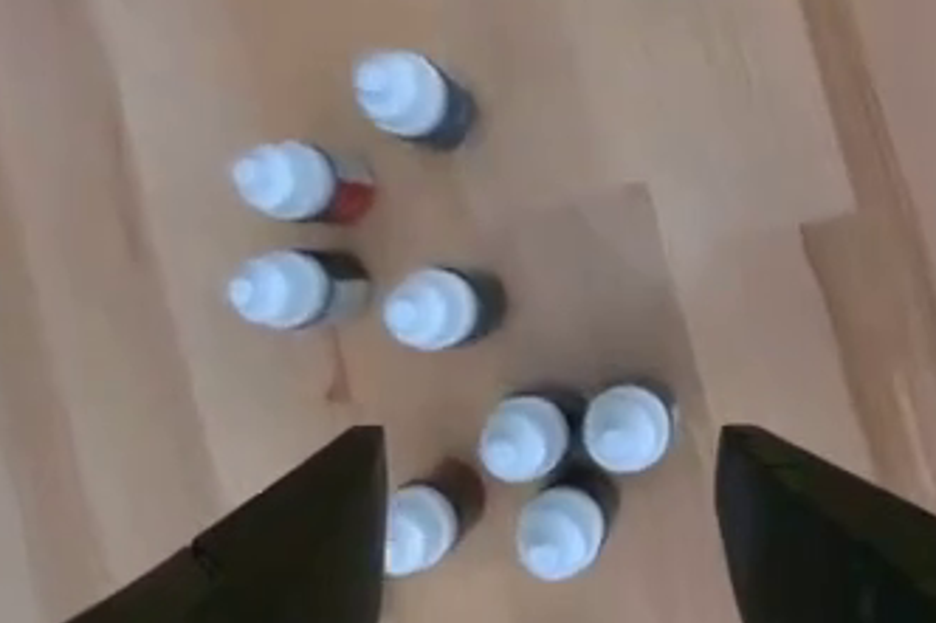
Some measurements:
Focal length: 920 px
Input: If this picture were rotated 180 degrees, would the white cap near [630, 427] end up to the right or left of the small bottle near [297, 291]?
Output: Left
Input: Which thirds line could the small bottle near [297, 291] reach without crossing the centre of the frame: right or left?
Output: Left
Input: Swinging the camera right or left would put the white cap near [630, 427] farther from the centre of view. Which is it?
Output: Left
